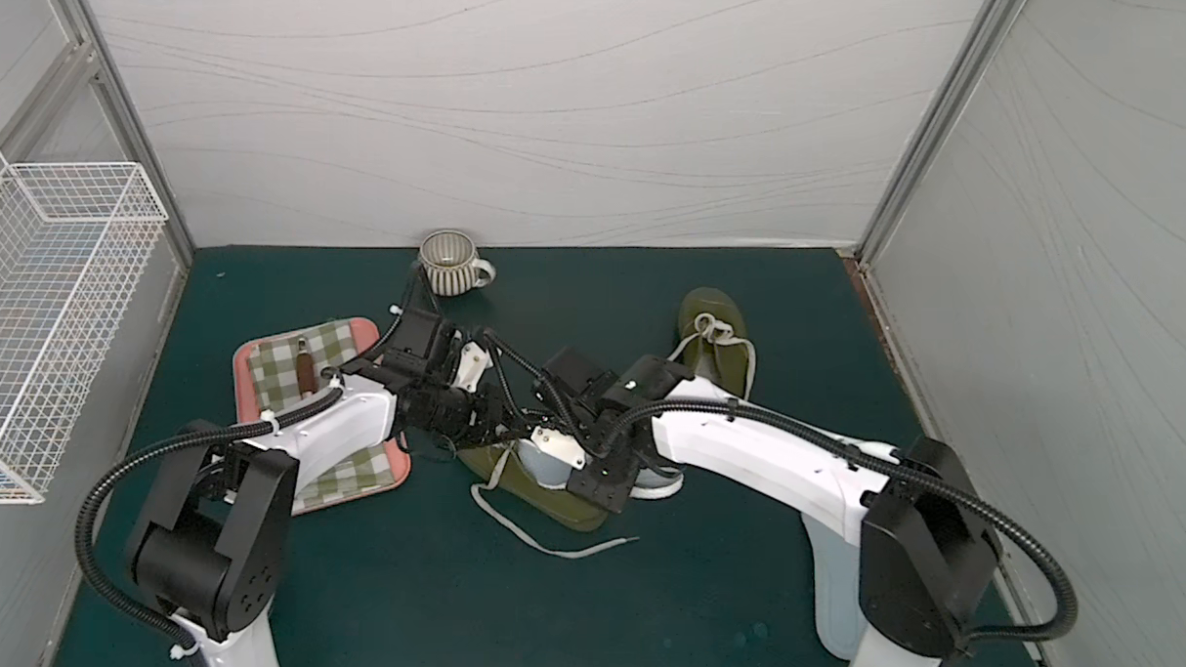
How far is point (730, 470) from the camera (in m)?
0.57
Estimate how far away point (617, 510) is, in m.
0.76
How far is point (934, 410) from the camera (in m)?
1.10
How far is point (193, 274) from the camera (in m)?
1.21
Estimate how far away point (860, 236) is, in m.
1.25
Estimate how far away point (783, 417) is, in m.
0.55
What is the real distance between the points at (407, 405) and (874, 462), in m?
0.41
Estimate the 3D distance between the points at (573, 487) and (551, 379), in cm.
14.8
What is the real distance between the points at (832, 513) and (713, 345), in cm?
55.0
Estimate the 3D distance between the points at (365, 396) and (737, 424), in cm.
32.2
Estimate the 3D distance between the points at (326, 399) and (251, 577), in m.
0.16
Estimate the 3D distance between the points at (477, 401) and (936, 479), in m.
0.48
